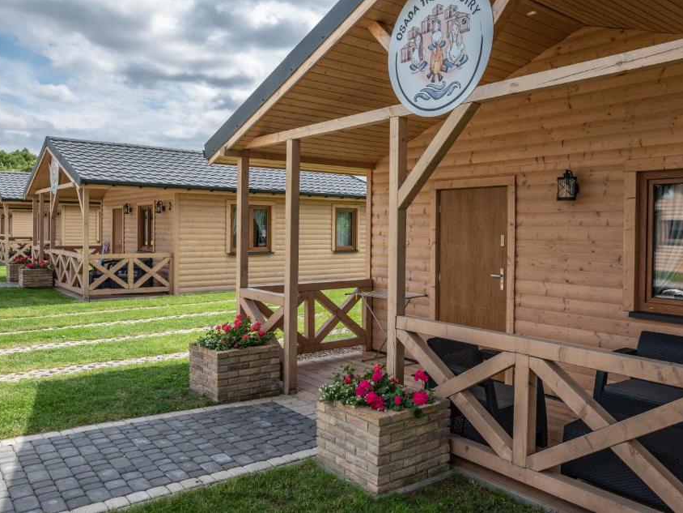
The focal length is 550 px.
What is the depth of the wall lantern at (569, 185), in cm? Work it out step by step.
Edges: (568, 169), (568, 201)
Real span: about 30.4 cm
Span in the image = 201 - 169 = 32 px
Depth = focal length * real span / span in the image = 550 * 30.4 / 32 = 522.5 cm
